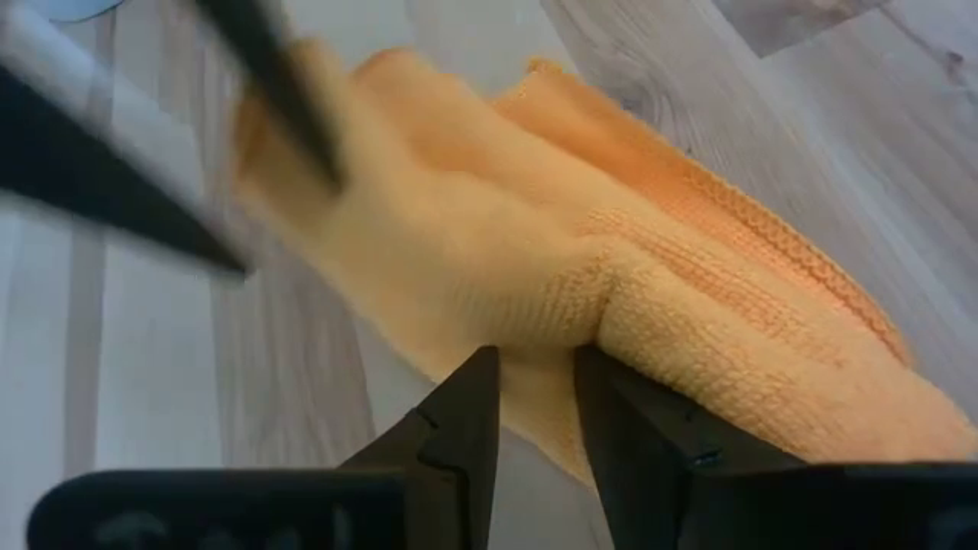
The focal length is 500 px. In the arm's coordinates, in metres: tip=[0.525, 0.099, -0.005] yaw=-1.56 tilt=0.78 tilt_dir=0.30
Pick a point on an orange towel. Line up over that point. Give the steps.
Orange towel: at (613, 306)
Where the gripper would land: (538, 361)
Gap right in the image ≈ 0.018 m
Gap up in the image ≈ 0.005 m
Image right, in the arm's axes = (cos(yaw), sin(yaw)) = (cos(-1.56), sin(-1.56)) = (0.011, -1.000)
Image up, in the arm's axes = (-sin(yaw), cos(yaw)) = (1.000, 0.011)
Move = gap right * image right + gap up * image up = 0.018 * (0.011, -1.000) + 0.005 * (1.000, 0.011) = (0.005, -0.018) m
New position = tip + move = (0.525, 0.099) + (0.005, -0.018) = (0.530, 0.081) m
Length of the move = sqrt(0.005^2 + (-0.018)^2) = 0.019 m
Lined up before moving (within 0.02 m)? 0.019 < 0.02, so yes
